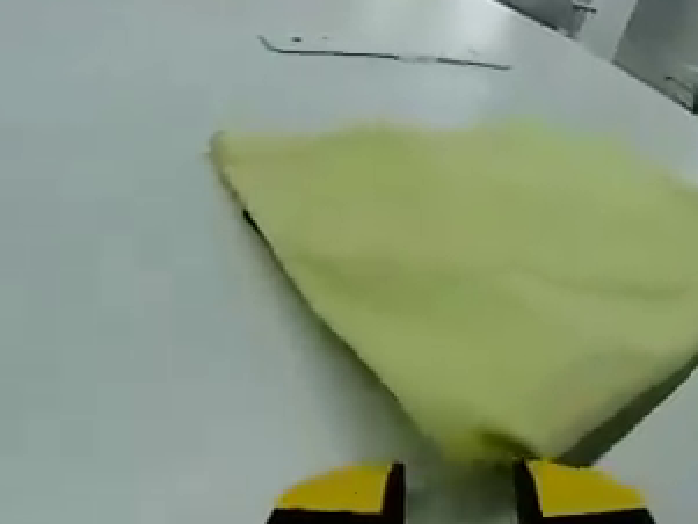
Out of the spot at (518, 35) and the spot at (307, 304), the one further from the camera is the spot at (518, 35).
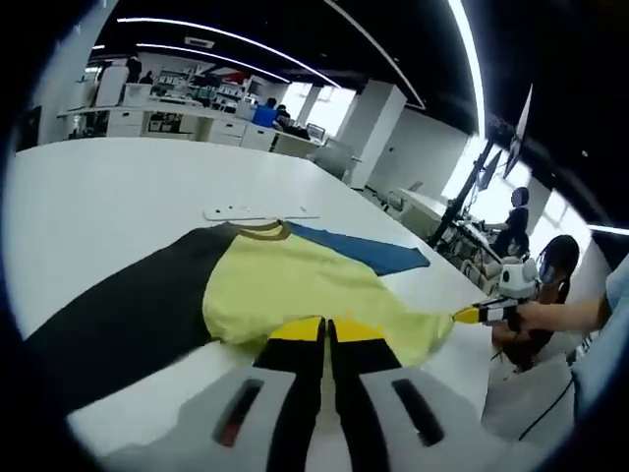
Out of the spot at (455, 169) and the spot at (354, 250), the one further from the camera is the spot at (455, 169).
